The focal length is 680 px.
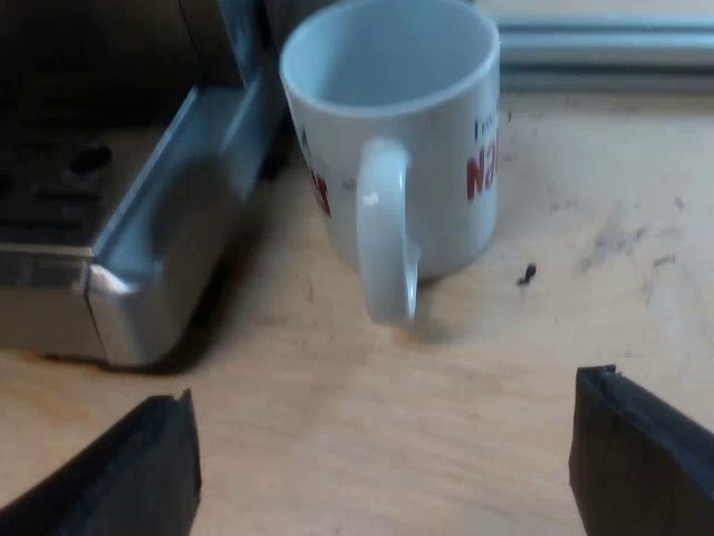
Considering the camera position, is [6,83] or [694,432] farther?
[6,83]

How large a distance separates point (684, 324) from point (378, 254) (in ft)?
0.422

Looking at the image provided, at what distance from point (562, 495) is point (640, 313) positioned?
0.279 ft

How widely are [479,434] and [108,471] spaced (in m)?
0.187

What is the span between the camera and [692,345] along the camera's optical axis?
261mm

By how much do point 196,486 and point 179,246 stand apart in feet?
0.569

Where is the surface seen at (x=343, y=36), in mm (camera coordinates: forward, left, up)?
(283, 10, 101)

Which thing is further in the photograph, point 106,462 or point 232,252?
point 232,252

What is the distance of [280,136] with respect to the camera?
380 millimetres

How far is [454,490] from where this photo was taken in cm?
23.8

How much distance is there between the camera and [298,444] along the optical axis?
258 millimetres

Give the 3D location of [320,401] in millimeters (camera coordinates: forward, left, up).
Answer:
(269, 18, -48)

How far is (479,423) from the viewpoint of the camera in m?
0.253

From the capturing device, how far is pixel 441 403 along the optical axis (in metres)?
0.260

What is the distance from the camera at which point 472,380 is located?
0.265 m

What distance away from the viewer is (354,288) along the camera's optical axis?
304mm

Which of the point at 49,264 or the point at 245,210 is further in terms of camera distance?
the point at 245,210

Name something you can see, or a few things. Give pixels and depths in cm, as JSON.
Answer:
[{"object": "silver steel drip tray", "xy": [167, 246], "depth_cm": 26.5}, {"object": "white ceramic mug", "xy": [435, 190], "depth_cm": 25.8}]
